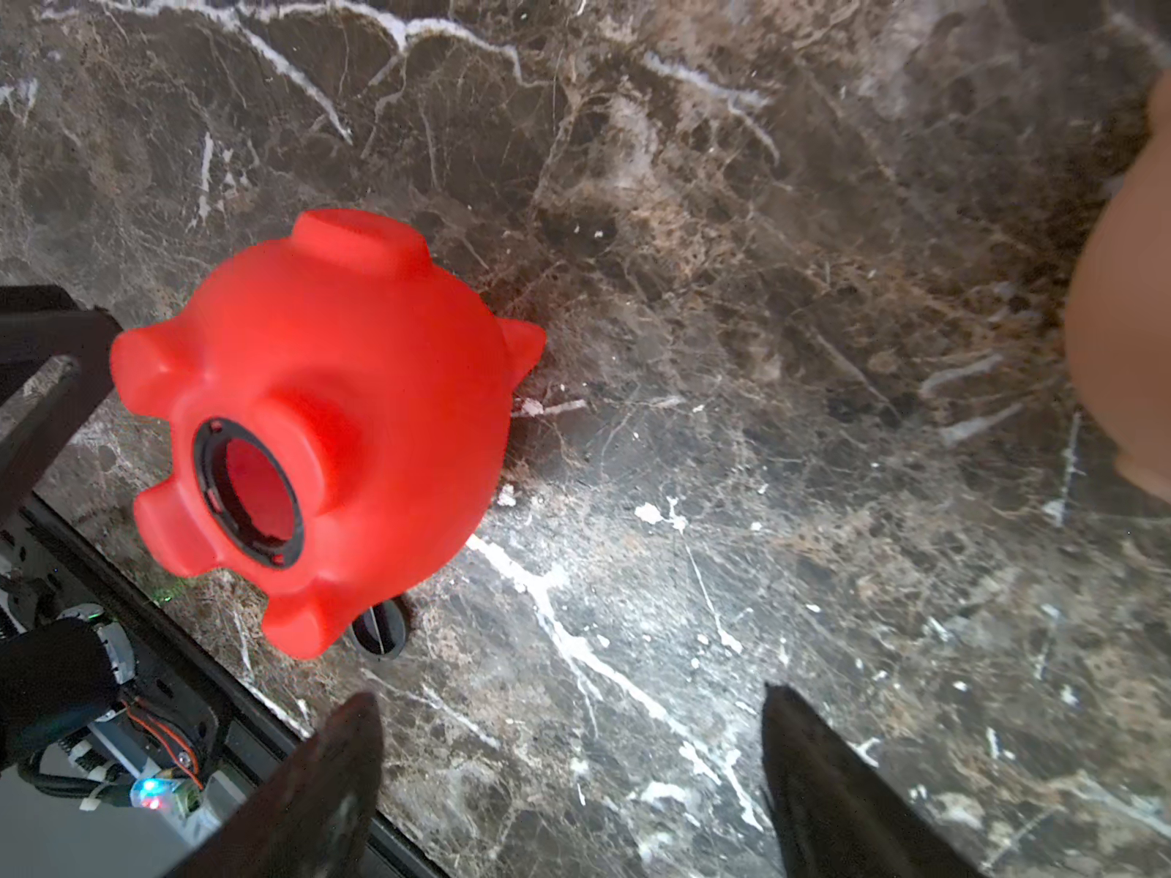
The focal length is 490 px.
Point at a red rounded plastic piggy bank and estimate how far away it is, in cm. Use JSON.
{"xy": [331, 373], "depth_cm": 12.1}
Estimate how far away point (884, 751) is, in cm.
18.1
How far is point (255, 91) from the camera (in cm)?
23.7
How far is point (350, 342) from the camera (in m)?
0.124
